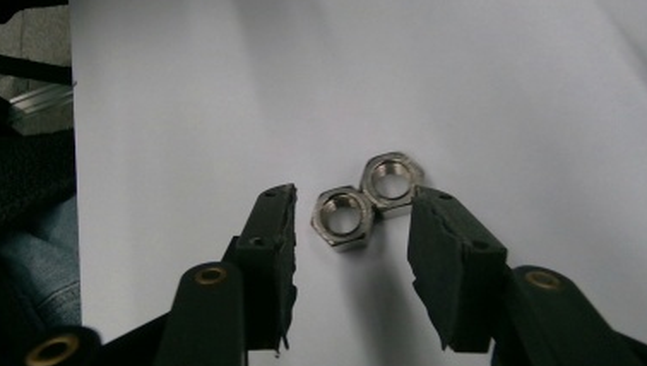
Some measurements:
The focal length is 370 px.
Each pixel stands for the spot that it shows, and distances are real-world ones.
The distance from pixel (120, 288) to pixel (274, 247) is 11.6 centimetres.
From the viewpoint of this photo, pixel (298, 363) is 13.0 centimetres away.
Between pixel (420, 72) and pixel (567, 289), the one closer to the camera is pixel (567, 289).
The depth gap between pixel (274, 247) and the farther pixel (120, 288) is 8.1 centimetres.
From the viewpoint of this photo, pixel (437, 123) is 15.2 centimetres away.
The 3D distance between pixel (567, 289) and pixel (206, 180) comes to 13.8 centimetres.
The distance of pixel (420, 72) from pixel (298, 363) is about 12.6 centimetres.
